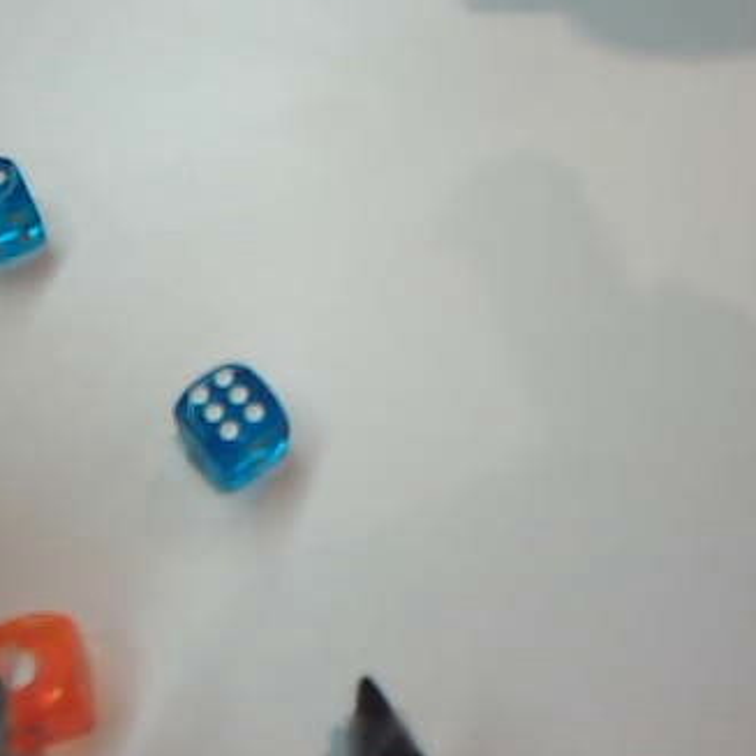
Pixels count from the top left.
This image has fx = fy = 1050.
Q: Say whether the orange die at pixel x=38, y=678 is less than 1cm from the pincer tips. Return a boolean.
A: False
